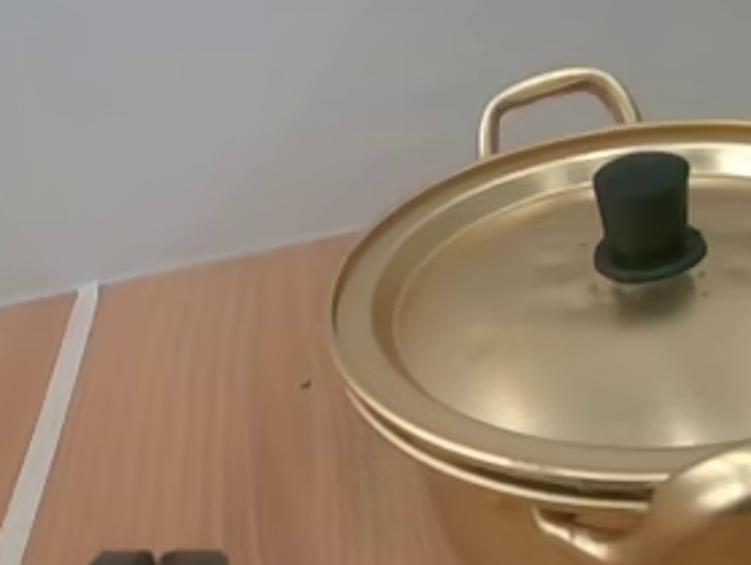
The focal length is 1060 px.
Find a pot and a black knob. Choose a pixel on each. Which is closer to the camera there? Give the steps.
Pot: pixel (668, 520), depth ≈ 19.6 cm
Black knob: pixel (641, 217), depth ≈ 25.3 cm
Comparison: 19.6 < 25.3
Closer: pot
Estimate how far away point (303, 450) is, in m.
0.366
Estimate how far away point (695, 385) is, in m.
0.229
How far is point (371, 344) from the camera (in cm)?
27.2
